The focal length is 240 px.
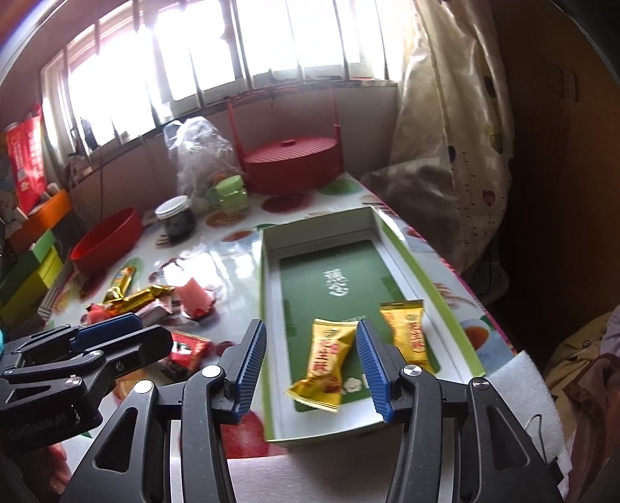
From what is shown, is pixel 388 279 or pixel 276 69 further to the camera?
pixel 276 69

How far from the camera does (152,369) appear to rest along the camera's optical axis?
0.196 meters

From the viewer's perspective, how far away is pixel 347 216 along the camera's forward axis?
303 millimetres

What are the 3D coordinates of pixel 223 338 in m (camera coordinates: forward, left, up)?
(0.221, 0.086, -0.076)

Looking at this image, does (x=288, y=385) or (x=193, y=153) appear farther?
(x=193, y=153)

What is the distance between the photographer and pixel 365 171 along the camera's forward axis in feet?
2.292

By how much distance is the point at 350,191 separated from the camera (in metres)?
0.432

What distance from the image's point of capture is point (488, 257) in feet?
1.826

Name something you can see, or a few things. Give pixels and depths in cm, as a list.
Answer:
- green shallow box [399, 248]: 24.0 cm
- red packet [190, 348]: 20.0 cm

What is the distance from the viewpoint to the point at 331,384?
0.513 feet

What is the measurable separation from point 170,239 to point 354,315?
37.5 centimetres

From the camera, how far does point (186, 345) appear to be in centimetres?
20.2

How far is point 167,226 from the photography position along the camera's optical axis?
0.390 m

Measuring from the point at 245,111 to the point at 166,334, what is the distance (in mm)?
607

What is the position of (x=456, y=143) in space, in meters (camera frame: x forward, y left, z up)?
(0.450, -0.363, 0.295)

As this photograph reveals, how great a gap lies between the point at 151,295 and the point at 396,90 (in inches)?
32.14

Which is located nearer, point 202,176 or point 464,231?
point 202,176

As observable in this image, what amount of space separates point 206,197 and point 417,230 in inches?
20.57
